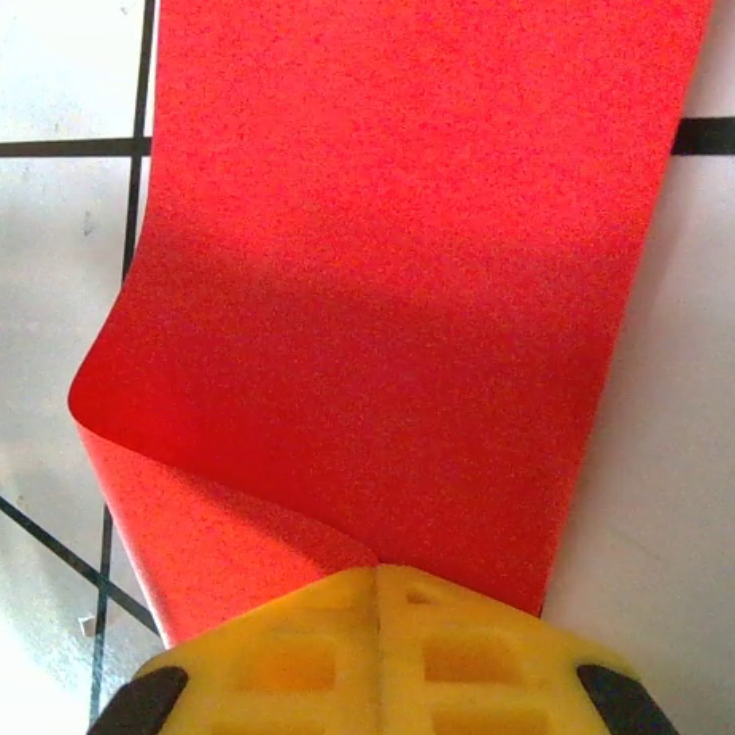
> What lateral offset separates the red sheet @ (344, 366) from the gripper's fingertips?
My estimate is 0.5 centimetres left.
> Where is the red sheet vertically relative to where my hand is pointing, in the wrist camera image?
Moving 3.1 centimetres up aligns it.
> What's the z-distance of the red sheet from the camera?
The camera is 9.3 centimetres from the red sheet.
